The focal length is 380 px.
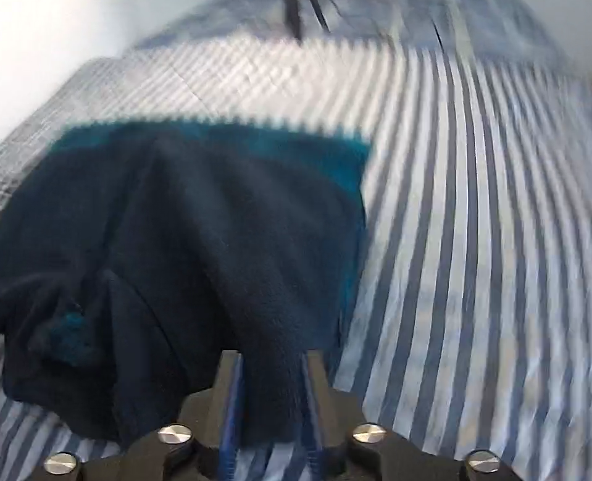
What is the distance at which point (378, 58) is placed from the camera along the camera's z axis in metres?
0.566

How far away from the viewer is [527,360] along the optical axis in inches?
9.17

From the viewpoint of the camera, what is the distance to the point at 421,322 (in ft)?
0.865

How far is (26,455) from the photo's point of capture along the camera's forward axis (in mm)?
200

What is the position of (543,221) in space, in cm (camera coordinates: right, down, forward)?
(24.3, -2.3, 31.7)

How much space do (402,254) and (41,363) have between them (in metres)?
0.275

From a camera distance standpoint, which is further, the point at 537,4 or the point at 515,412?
the point at 537,4

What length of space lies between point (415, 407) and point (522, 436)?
3.24 inches

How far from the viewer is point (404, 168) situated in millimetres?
375

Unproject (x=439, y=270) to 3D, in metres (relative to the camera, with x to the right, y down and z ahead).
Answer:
(0.116, 0.022, 0.292)

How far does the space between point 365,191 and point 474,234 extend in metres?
0.110

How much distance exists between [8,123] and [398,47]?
28.85 inches

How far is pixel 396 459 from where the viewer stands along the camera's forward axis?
2.58 inches

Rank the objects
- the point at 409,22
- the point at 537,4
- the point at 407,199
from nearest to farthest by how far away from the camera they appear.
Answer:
the point at 407,199 → the point at 409,22 → the point at 537,4

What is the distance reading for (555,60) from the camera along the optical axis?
2.008 ft

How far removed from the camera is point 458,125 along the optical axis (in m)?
0.425

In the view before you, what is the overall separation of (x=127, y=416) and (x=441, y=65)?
24.65 inches

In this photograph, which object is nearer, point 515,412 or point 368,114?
point 515,412

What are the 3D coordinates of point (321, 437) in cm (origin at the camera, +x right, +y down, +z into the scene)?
(0.6, 4.1, 7.3)

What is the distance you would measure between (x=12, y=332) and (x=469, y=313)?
32.3 cm

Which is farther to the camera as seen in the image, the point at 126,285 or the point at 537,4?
the point at 537,4

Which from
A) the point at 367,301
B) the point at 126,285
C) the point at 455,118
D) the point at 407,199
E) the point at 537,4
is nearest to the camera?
the point at 126,285

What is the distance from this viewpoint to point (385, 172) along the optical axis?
0.372 meters
